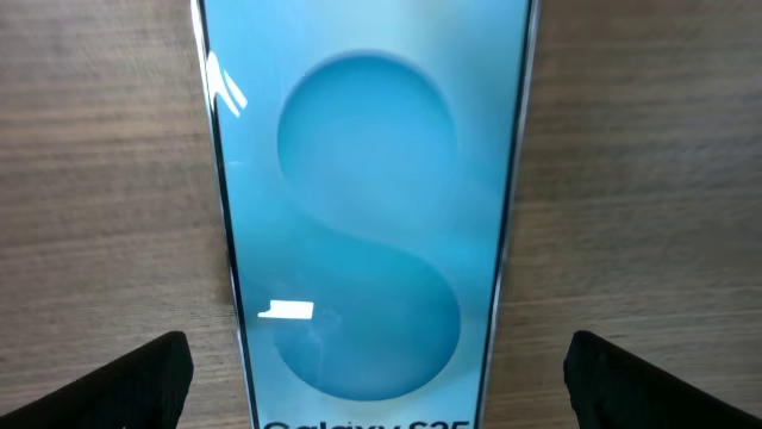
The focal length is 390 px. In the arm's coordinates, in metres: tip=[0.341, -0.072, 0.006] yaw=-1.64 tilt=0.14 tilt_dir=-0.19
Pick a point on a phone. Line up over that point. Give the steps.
Phone: at (366, 89)
Spot straight below the gripper: (377, 316)
Error right in the image: about -0.003 m
Error up in the image: about 0.062 m
Image right, in the arm's axes = (cos(yaw), sin(yaw)) = (cos(-1.64), sin(-1.64)) = (-0.069, -0.998)
Image up, in the arm's axes = (-sin(yaw), cos(yaw)) = (0.998, -0.069)
Move = error right * image right + error up * image up = -0.003 * (-0.069, -0.998) + 0.062 * (0.998, -0.069) = (0.062, -0.001) m
New position = tip + move = (0.341, -0.072) + (0.062, -0.001) = (0.403, -0.073) m
Length of the move = sqrt(0.062^2 + (-0.001)^2) = 0.062 m
Lined up before moving (within 0.02 m)? 0.062 >= 0.02, so no
